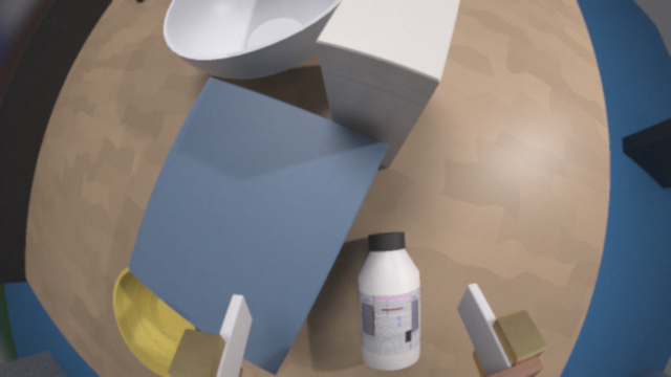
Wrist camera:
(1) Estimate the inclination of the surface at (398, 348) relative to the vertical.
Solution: 82°.
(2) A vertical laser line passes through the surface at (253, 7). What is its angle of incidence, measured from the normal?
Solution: 41°.
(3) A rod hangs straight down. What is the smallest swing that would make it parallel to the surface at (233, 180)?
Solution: 90°.
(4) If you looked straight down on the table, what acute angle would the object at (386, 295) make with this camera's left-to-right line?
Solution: 86°.
